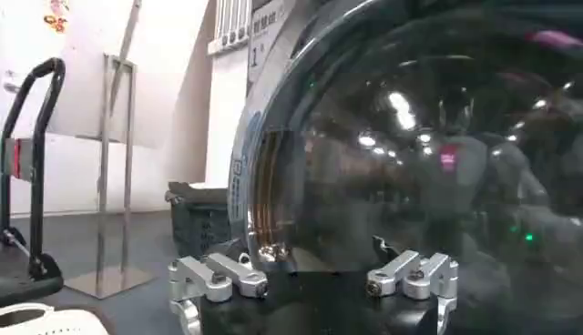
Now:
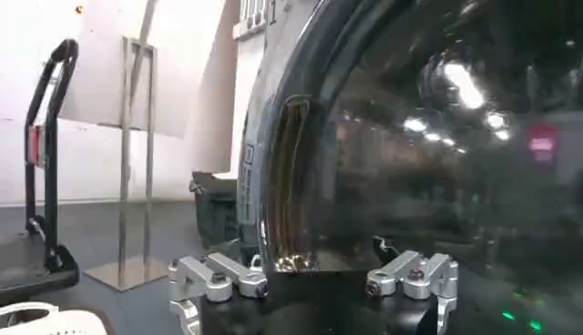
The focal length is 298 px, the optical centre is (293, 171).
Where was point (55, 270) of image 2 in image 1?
[39, 278]
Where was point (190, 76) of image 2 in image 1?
[168, 90]
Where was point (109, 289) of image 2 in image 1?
[88, 297]
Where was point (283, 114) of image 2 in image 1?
[264, 137]
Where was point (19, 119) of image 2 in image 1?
out of view
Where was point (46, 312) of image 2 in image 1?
[42, 312]
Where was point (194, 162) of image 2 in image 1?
[169, 173]
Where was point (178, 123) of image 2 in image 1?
[155, 135]
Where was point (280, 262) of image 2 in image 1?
[262, 248]
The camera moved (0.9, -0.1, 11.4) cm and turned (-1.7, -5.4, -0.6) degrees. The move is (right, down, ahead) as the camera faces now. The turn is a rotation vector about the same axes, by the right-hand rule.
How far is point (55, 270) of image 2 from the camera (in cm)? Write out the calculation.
In image 1: (39, 278)
Lens distortion: small
Corrected for the turn = (39, 278) rotated by (1.7, 5.4, 0.6) degrees = (85, 259)
Parallax in x = 85 - 55 = 30 px
Pixels from centre = 85 - 293 = -208 px
Depth = (focal length * move right - pixels from centre * move ahead) / parallax = (298 * 0.9 - (-208) * 11.4) / 30 = (268.2 - (-2371.2)) / 30 = 2639.4 / 30 = 88.0 cm
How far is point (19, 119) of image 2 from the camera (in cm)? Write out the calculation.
In image 1: out of view, so can't triangulate
Depth by eye ~ 236.4 cm
